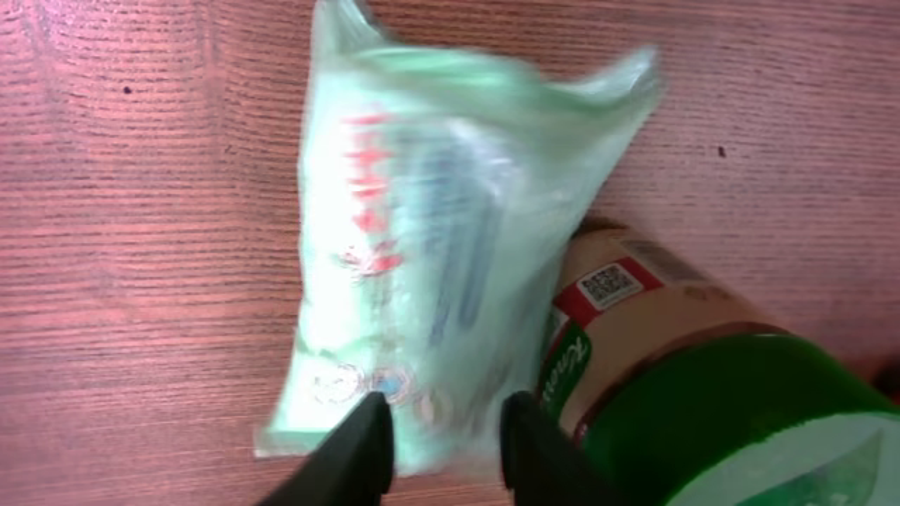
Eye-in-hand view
| the pale green packet at (460, 155) vert. offset from the gripper's centerline, wrist cam | Up 4.5cm. |
| jaw tips to the pale green packet at (460, 155) forward along the gripper's axis | 3.8cm. |
